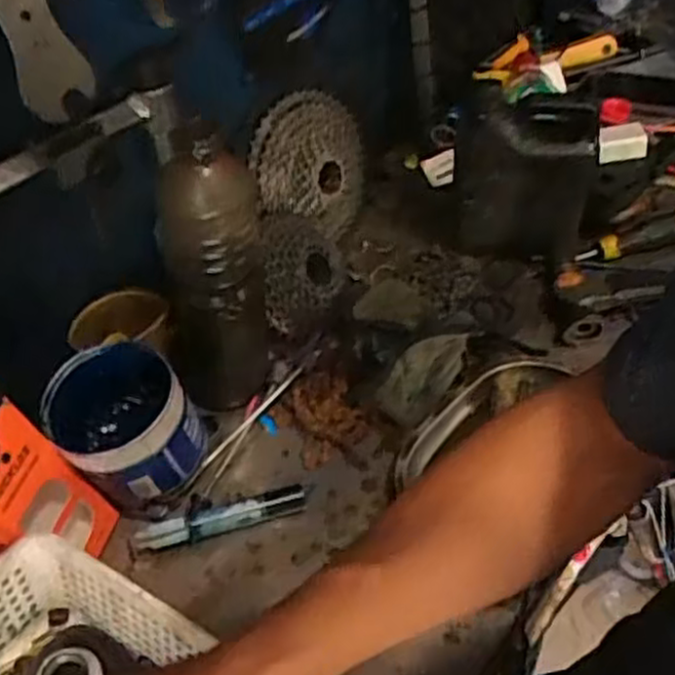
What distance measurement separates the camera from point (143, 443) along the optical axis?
0.539m

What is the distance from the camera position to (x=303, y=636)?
33.9 centimetres

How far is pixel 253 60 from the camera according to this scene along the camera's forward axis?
657 millimetres

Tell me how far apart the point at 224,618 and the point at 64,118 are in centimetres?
37.2

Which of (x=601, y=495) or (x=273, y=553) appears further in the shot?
(x=273, y=553)

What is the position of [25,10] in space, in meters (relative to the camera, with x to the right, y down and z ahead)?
(-0.187, -0.197, 0.454)

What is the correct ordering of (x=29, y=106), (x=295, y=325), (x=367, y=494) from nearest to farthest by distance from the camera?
(x=29, y=106) < (x=367, y=494) < (x=295, y=325)

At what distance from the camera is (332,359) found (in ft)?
2.352

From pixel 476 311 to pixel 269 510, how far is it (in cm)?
31.1

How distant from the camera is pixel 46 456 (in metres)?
0.536

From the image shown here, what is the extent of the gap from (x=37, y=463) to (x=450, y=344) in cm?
35.8

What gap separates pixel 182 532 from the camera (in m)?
0.590

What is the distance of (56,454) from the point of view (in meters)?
0.540

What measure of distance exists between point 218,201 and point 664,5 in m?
0.710

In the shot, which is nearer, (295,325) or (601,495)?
(601,495)

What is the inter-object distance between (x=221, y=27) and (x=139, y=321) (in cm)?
24.9

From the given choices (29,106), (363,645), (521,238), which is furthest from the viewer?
(521,238)

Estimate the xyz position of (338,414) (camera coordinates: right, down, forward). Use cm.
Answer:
(0.1, 6.9, 67.5)

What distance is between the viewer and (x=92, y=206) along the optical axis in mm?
579

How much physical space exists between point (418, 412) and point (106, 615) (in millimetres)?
310

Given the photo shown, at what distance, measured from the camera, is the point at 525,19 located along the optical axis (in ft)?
3.393

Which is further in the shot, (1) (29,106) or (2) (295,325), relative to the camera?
(2) (295,325)

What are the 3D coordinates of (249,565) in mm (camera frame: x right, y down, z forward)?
(-70, 181, 596)
